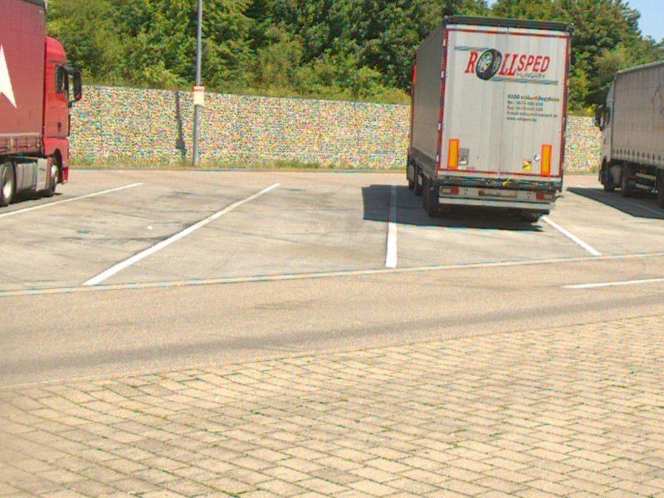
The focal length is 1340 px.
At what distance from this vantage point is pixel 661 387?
8.39 m

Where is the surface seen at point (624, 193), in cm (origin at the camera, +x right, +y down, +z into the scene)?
(947, -169, 4288)

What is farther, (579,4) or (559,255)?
(579,4)

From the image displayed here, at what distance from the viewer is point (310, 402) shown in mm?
7650

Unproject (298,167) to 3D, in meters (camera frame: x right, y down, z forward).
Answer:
(-1.24, -2.92, 50.52)

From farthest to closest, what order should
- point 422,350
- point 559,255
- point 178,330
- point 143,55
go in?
point 143,55
point 559,255
point 178,330
point 422,350

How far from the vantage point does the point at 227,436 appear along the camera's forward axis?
6.72 metres

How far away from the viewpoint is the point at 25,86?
88.5ft

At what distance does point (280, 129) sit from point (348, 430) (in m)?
45.1

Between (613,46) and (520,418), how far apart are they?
65.9 meters

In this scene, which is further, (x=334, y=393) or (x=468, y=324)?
(x=468, y=324)

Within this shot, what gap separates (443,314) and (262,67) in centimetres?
4204

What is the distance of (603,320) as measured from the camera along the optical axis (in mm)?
11329

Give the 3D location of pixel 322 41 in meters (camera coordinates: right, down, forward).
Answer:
(-0.40, -8.45, 56.85)

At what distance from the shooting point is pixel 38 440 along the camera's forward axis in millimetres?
6661

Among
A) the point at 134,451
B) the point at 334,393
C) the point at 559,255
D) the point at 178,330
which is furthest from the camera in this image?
the point at 559,255

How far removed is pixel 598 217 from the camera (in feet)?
102

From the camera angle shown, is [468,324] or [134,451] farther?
[468,324]

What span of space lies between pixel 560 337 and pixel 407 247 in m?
11.6

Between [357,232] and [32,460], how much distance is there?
59.6 feet

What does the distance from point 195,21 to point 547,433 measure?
46547mm

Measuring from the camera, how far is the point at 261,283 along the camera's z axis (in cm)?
1631

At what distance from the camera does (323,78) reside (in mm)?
56393
